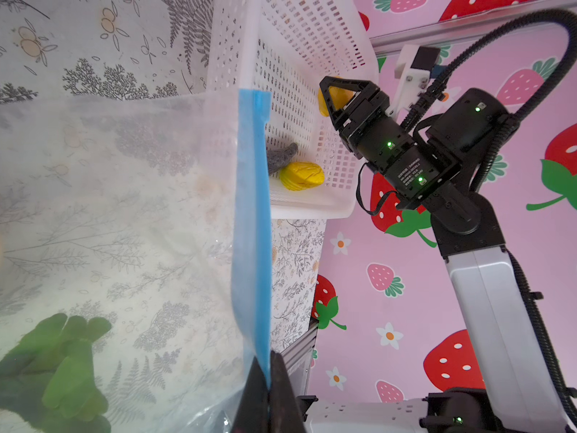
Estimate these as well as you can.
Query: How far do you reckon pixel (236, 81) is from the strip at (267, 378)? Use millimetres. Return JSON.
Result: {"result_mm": 200}
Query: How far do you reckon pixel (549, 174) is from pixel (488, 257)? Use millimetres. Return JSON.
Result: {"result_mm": 378}
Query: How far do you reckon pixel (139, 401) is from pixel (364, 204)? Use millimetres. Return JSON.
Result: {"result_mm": 615}
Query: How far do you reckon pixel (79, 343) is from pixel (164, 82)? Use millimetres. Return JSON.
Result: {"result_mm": 258}
